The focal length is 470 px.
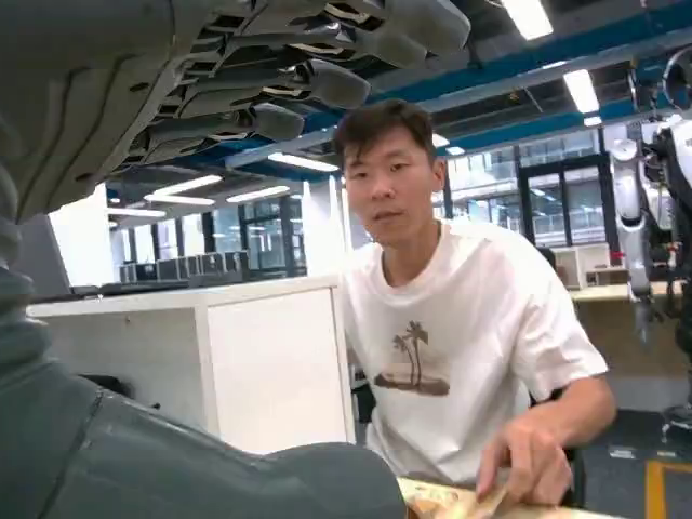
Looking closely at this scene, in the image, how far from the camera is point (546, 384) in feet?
2.142

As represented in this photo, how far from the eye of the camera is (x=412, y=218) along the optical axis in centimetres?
70.1

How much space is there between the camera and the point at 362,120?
686 mm

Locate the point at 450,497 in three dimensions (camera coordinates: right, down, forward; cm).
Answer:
(10.5, 24.0, 45.8)

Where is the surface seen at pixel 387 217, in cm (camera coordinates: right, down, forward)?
(6.3, -6.2, 69.5)

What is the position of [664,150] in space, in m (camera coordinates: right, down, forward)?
(0.845, -0.288, 1.194)

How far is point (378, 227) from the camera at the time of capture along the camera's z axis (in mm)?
706

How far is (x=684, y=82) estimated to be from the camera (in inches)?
46.23

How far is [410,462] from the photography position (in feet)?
2.638

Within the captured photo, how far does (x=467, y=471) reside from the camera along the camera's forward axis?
738 millimetres

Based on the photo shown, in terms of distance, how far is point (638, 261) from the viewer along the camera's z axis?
4.275 ft

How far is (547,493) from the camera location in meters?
0.449
